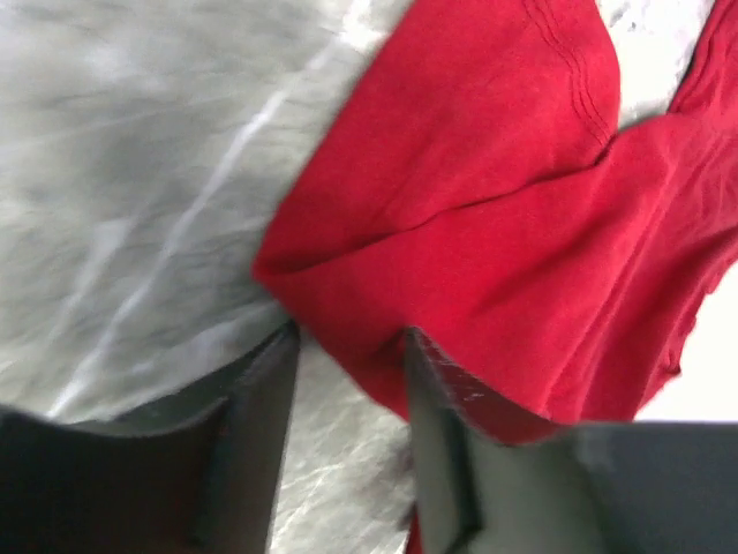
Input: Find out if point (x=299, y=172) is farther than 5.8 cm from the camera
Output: yes
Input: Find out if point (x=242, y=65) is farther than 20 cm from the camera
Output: no
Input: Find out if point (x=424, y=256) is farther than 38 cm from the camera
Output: no
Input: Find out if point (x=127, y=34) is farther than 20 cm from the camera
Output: no
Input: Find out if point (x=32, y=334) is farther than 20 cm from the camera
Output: no
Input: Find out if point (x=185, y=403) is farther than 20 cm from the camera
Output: no
